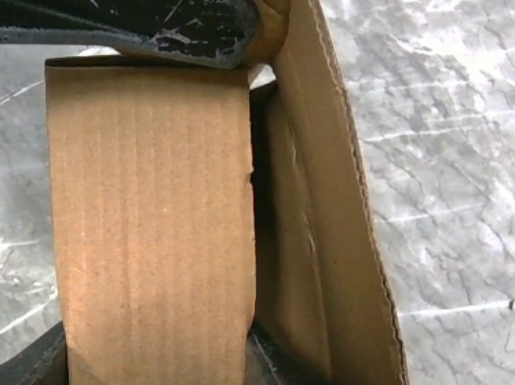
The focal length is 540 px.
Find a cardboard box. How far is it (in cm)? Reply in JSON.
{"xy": [153, 202], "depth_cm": 12.2}
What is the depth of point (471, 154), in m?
0.224
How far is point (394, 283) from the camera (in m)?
0.224
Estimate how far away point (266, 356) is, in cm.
11.1
